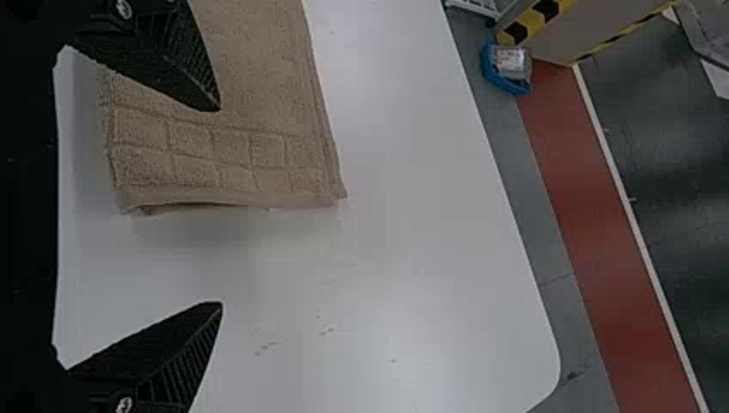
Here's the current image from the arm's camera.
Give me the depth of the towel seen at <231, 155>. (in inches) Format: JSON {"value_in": 11}
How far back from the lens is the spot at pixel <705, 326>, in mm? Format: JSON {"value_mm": 2573}
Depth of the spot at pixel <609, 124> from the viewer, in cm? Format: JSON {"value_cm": 273}
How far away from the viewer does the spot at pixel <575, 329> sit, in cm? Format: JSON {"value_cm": 178}
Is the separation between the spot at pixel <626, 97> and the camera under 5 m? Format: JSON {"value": true}
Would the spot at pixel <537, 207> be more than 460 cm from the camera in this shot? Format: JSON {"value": false}
